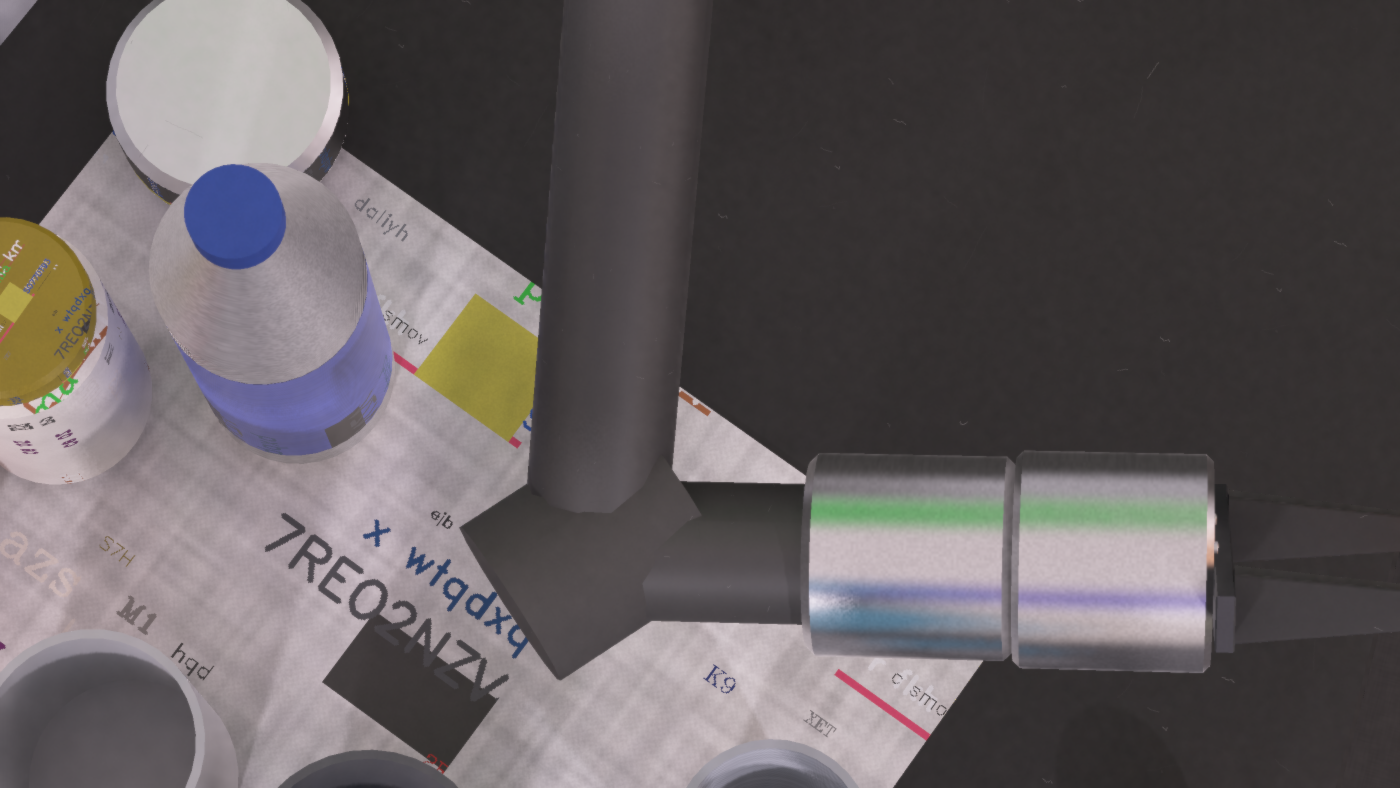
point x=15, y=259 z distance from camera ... 4.0 ft.
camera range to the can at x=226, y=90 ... 4.4 ft.
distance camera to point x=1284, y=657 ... 4.4 ft.
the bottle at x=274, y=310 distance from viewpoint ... 3.9 ft.
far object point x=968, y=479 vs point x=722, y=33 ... Point x=722, y=33.
